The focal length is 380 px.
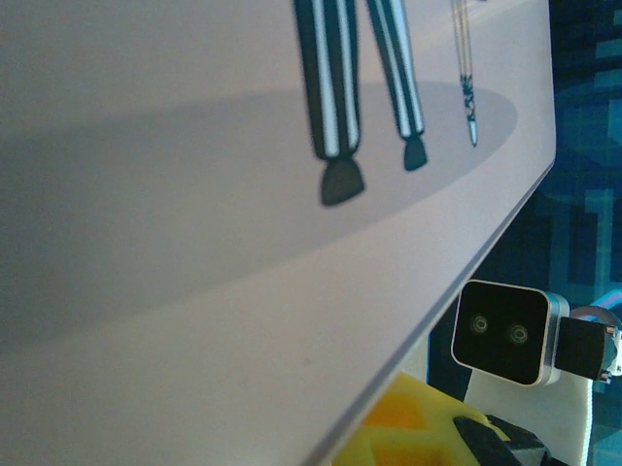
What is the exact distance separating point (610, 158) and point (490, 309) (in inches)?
20.80

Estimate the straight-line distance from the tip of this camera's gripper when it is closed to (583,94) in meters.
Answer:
0.666

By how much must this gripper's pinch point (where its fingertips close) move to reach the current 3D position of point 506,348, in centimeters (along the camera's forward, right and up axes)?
(7.7, 8.7, -1.8)

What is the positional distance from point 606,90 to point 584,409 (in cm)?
57.8

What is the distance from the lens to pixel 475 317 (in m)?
0.182

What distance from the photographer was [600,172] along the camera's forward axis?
21.72 inches

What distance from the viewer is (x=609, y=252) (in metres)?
0.546

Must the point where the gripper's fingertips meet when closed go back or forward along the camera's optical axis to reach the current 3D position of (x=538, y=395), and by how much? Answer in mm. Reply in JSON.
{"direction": "forward", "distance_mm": 69}

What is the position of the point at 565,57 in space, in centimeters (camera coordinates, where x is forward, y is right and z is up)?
(57.1, 38.8, 26.7)

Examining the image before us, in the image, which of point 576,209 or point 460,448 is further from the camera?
point 576,209

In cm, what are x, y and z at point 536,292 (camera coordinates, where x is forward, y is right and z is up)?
(16.5, 10.0, -2.7)

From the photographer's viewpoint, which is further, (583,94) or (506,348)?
(583,94)

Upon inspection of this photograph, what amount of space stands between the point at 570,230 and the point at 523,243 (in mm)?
66

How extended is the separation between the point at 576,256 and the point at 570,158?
5.87 inches

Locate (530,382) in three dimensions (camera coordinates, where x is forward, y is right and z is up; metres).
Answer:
(0.157, 0.092, -0.063)

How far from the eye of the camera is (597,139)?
0.553 meters

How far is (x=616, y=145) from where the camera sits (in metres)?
0.542

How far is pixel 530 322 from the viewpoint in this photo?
0.165m

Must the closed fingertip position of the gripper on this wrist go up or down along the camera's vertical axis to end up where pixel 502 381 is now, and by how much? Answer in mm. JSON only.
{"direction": "down", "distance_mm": 34}

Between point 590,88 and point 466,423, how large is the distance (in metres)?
0.679

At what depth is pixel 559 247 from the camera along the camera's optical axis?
0.576 meters

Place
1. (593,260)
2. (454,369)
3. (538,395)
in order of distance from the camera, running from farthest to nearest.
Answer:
(454,369) > (593,260) > (538,395)

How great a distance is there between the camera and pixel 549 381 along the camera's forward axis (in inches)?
6.29

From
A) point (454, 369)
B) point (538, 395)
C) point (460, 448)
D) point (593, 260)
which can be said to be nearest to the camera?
point (460, 448)

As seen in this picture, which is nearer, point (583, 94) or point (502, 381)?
point (502, 381)

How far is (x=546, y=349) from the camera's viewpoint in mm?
158

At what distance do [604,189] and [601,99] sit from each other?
133 mm
